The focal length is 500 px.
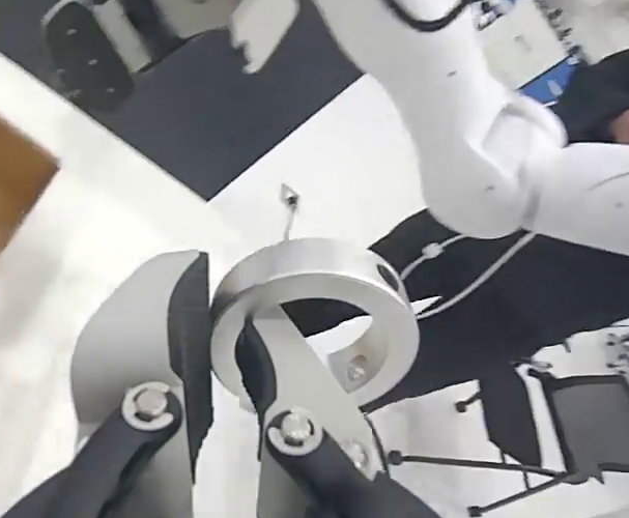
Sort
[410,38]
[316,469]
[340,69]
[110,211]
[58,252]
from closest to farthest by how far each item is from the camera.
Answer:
[316,469], [410,38], [58,252], [110,211], [340,69]

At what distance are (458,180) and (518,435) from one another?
1.890 meters

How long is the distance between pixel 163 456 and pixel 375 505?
34 millimetres

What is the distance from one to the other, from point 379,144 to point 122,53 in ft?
10.717

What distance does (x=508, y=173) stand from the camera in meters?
0.480

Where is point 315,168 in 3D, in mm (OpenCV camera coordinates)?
(0, -460, 2621)

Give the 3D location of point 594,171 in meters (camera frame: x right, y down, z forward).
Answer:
(0.229, -0.071, 0.457)

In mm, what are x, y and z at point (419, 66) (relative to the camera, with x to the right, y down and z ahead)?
(80, -149, 416)

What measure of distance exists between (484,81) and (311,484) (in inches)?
17.68

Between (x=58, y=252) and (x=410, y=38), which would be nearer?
(x=410, y=38)

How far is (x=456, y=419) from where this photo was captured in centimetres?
250.6

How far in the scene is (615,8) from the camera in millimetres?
5833

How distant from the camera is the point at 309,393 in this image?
99 millimetres

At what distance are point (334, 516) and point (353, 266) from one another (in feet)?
0.201

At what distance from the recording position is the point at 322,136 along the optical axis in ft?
9.466

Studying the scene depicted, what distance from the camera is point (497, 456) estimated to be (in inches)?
100.22

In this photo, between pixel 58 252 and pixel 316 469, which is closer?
pixel 316 469

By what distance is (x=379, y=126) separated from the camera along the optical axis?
3580 millimetres

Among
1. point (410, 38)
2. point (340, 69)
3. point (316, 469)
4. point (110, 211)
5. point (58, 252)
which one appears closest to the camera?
point (316, 469)

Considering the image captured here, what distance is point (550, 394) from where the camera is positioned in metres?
2.244

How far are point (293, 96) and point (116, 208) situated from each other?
0.720 metres

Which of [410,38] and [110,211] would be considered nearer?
[410,38]

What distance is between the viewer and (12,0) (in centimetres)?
96.8
